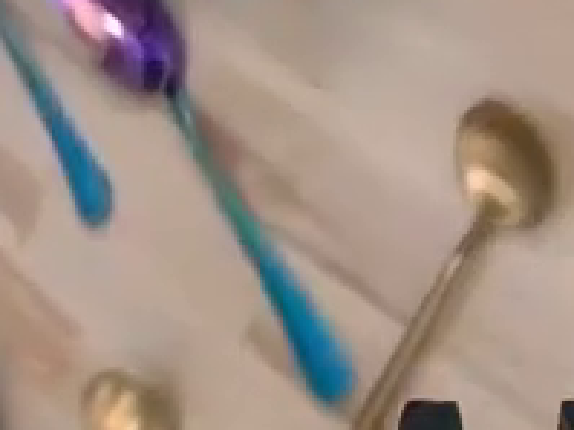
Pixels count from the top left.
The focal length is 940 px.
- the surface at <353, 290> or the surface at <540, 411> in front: the surface at <540, 411>
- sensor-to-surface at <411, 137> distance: 31 centimetres
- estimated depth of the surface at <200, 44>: 37 centimetres
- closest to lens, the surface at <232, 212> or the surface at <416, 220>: the surface at <416, 220>
